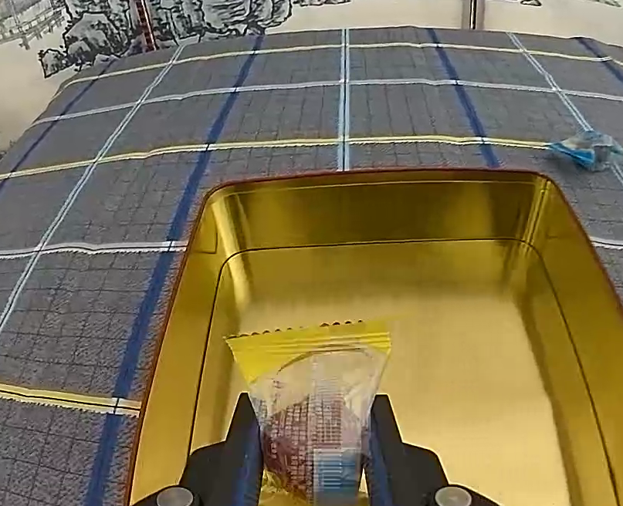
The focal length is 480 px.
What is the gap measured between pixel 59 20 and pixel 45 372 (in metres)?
0.634

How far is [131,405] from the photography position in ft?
0.659

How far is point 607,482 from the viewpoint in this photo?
0.491 feet

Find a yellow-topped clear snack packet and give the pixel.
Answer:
(315, 382)

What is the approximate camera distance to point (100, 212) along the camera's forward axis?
12.39 inches

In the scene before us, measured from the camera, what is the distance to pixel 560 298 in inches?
8.25

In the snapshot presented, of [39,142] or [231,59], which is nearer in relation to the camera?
[39,142]

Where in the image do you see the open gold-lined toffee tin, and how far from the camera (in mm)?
(589, 258), 180 mm

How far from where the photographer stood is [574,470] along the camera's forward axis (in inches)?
6.30

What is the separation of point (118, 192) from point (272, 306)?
0.556ft

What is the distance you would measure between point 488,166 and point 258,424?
264 millimetres

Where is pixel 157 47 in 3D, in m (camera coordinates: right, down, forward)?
(-0.238, -0.323, 0.665)

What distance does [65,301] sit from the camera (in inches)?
10.04

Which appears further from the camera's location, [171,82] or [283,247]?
[171,82]

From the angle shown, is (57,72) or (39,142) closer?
(39,142)

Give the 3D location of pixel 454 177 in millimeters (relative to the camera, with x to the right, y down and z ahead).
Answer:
(70, -38, 225)

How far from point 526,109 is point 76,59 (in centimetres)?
66.3

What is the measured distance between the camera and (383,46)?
0.490 m

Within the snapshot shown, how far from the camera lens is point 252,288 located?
24.7cm
